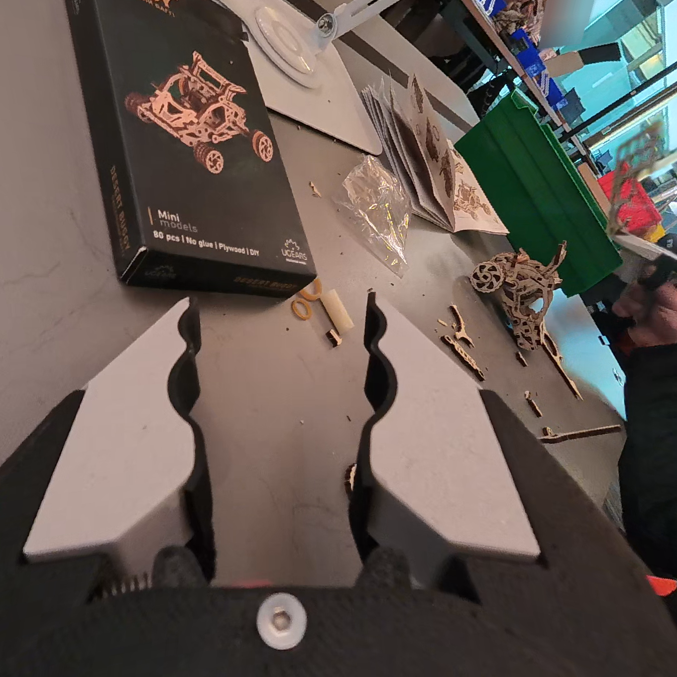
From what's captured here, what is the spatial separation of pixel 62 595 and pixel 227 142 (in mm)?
193

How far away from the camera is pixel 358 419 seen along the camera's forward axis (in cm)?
22.0

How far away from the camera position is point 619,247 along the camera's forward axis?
67.4 centimetres

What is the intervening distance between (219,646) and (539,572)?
4.5 centimetres

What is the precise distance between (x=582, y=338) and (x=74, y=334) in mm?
778

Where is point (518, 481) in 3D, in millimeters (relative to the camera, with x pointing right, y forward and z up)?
(30, 75, -25)

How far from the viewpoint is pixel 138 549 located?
6.0 cm

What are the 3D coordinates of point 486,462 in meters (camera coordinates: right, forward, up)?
(0.026, 0.078, -0.023)

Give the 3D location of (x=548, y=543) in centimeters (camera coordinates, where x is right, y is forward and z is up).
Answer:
(3.1, 6.6, -3.1)

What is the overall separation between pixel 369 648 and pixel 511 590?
0.92 inches

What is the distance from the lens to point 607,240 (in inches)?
22.80

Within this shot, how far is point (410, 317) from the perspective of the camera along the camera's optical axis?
314 mm

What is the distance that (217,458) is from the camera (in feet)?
0.487

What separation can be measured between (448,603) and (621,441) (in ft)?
2.208

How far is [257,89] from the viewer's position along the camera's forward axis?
0.230m

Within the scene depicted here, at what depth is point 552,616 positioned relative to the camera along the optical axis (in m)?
0.057

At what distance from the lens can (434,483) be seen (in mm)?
73
